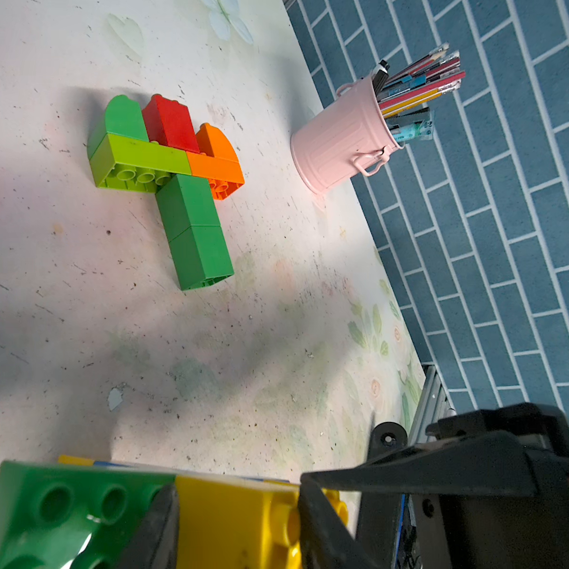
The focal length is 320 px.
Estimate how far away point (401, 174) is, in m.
0.59
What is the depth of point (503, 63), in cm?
47.1
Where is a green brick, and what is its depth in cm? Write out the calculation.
Position in the image: (199, 252)
Opposite edges: (174, 263), (226, 248)
Span in the image = sqrt((226 - 174)^2 + (263 - 248)^2) = 54 px
Actual span: about 4.3 cm
Depth = focal length * actual span / span in the image = 320 * 4.3 / 54 = 25.5 cm
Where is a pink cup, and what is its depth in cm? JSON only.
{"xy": [344, 141], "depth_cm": 40.0}
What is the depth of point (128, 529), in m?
0.09
